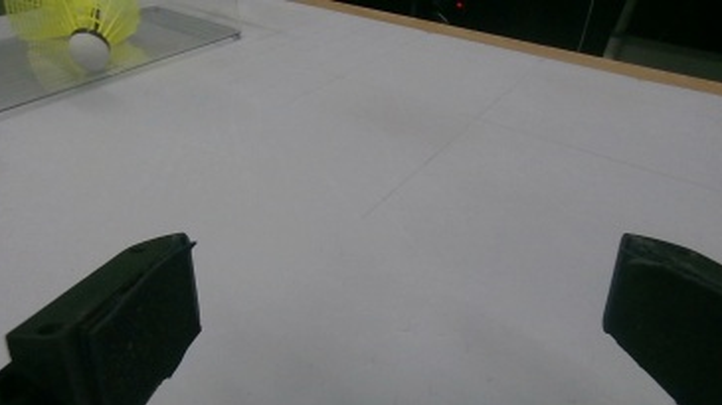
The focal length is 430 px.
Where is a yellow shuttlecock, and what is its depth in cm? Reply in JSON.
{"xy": [95, 22], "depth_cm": 32.4}
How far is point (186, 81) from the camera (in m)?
0.329
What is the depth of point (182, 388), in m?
0.143
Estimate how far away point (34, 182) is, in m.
0.228
